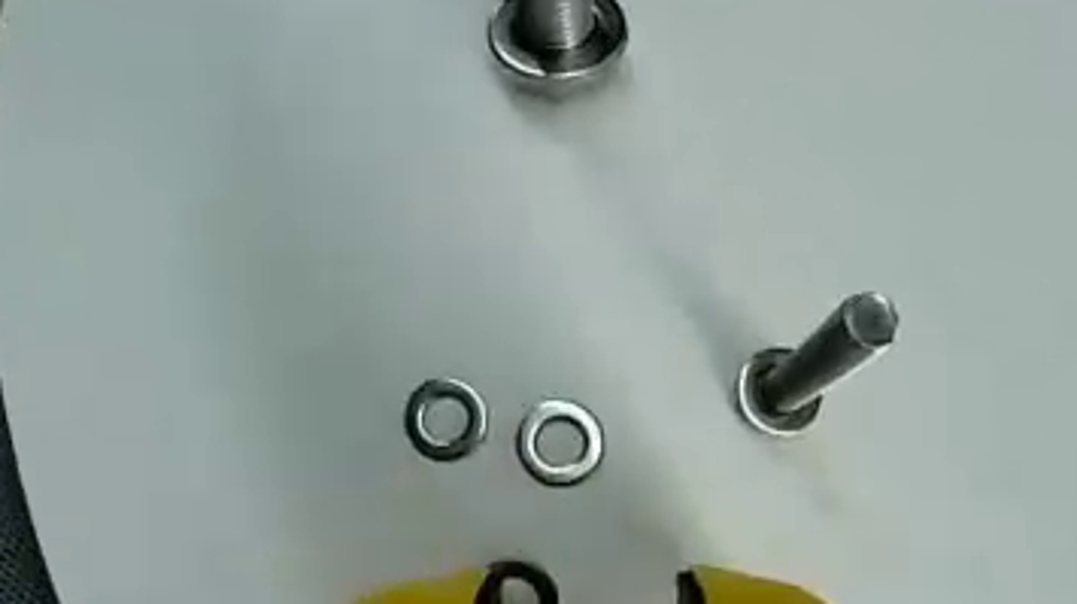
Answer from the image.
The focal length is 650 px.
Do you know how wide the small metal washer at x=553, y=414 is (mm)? around 19 millimetres
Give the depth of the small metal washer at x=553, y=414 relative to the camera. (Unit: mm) around 142 millimetres
